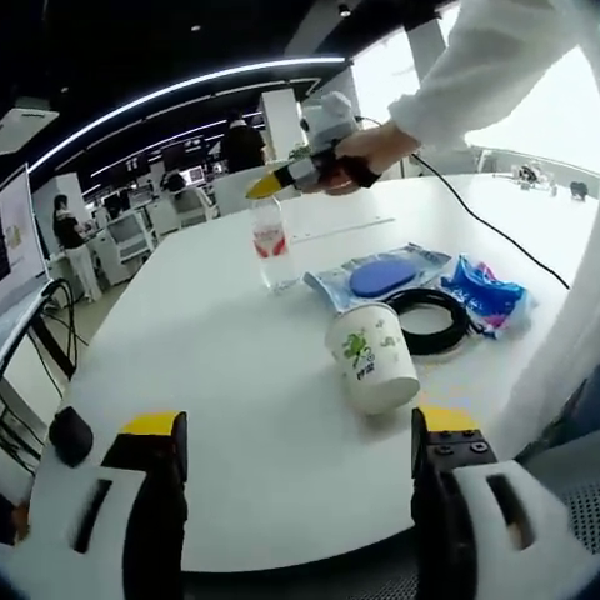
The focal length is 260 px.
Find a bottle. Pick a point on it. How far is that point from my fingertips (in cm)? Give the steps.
Where the fingertips would meet: pixel (294, 398), depth ≈ 12.4 cm
Bottle: pixel (270, 240), depth ≈ 36.8 cm
Ahead = object depth − fingertip depth = 36.8 − 12.4 = 24.4 cm
Right of the fingertips ≈ -3.8 cm
Down from the fingertips ≈ -13.1 cm
Distance = √(ahead² + right² + down²) = √(24.4² + (-3.8)² + (-13.1)²) = 28.0 cm
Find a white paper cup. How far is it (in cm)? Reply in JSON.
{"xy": [364, 340], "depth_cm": 20.8}
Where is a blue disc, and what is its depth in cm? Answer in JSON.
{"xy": [373, 280], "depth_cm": 37.2}
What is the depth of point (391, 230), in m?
0.568
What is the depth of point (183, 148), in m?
2.855
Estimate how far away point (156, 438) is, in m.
0.077
